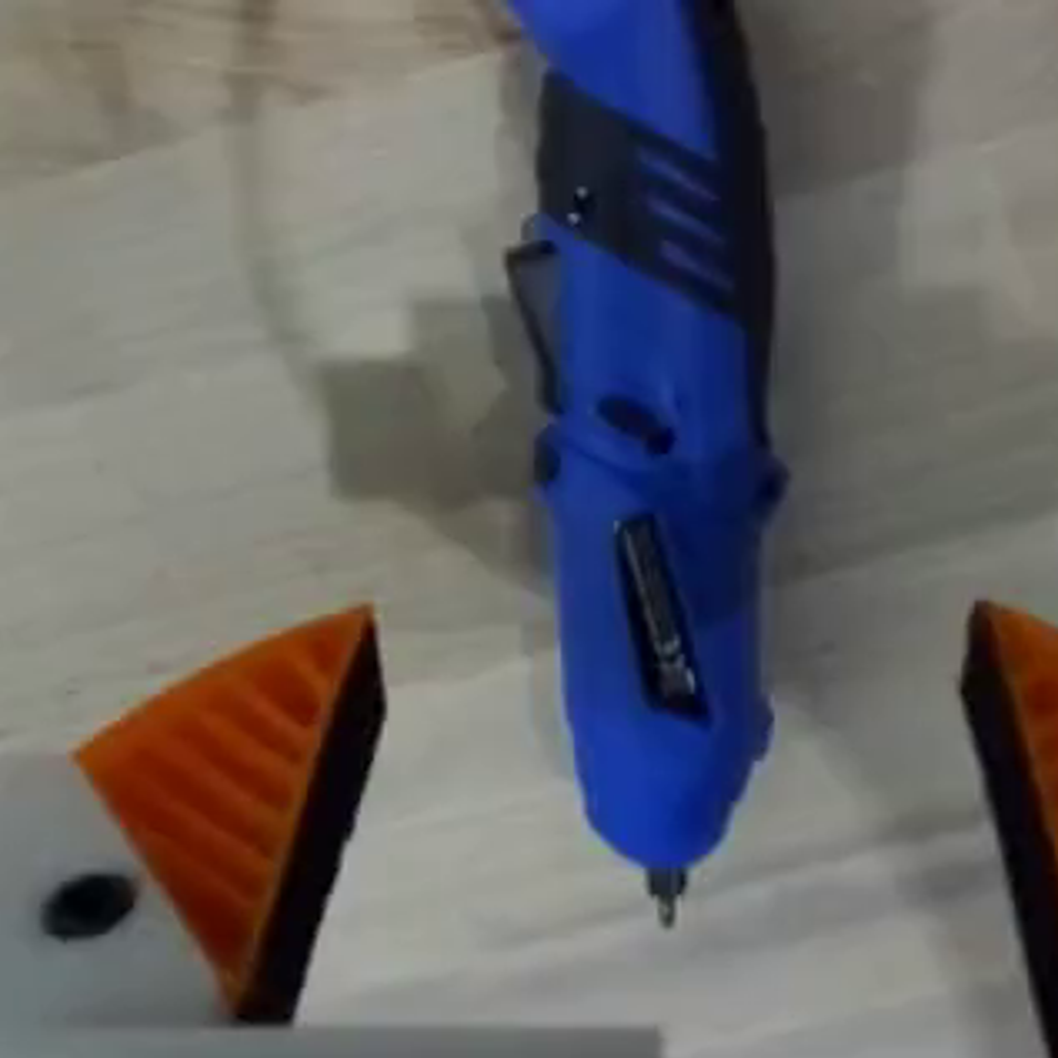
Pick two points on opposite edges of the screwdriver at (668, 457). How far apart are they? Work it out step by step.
Physical size ≈ 5.1 cm
Edge pixels: (535, 464), (772, 452)
Size in pixels = sqrt((772 - 535)^2 + (464 - 452)^2) = 237 px
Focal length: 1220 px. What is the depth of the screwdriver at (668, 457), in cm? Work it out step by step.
Distance from the camera = focal length * physical size / size in pixels = 1220 * 5.1 / 237 = 26.3 cm
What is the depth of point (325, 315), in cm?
27.4
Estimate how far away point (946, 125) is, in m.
0.27
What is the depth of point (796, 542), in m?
0.30
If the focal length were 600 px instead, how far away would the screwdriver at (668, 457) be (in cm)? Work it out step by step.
Distance from the camera = focal length * physical size / size in pixels = 600 * 5.1 / 237 = 12.9 cm
